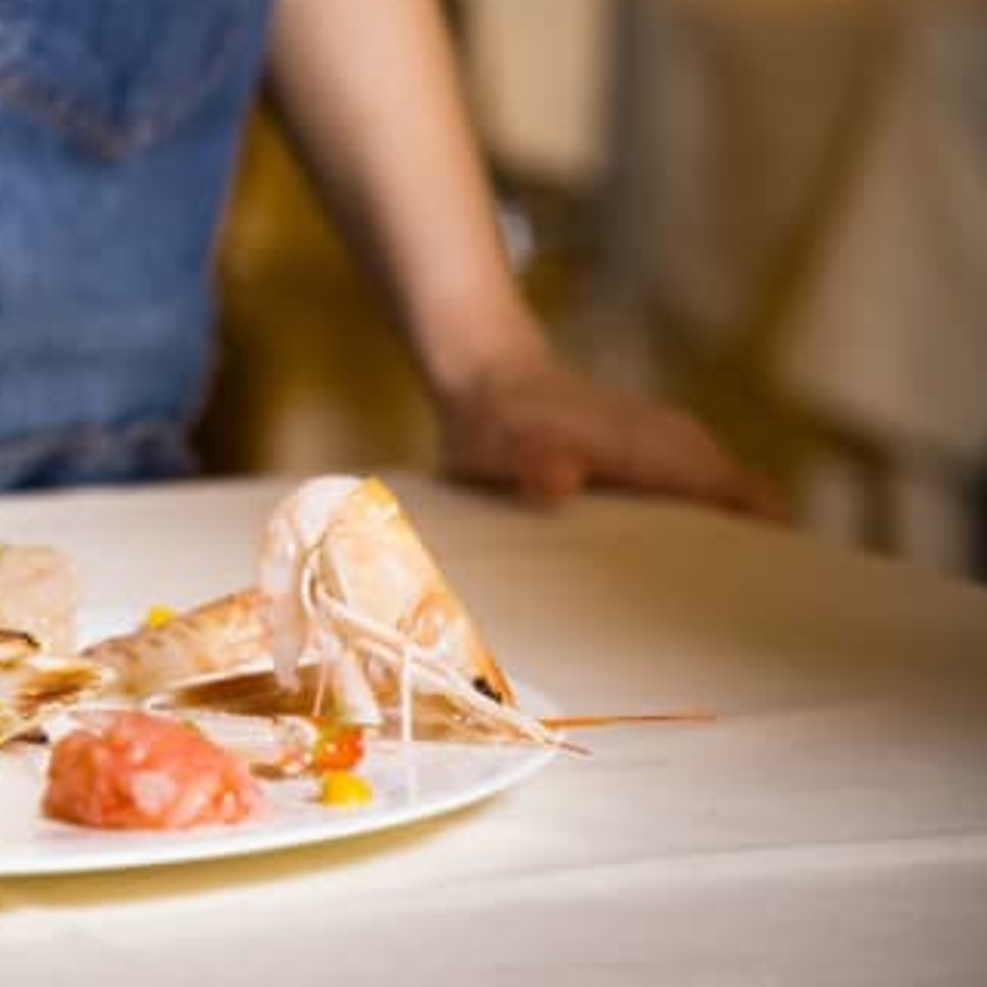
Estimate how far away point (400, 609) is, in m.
1.05
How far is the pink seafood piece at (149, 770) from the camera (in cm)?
96.6
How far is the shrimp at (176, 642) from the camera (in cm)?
108.7
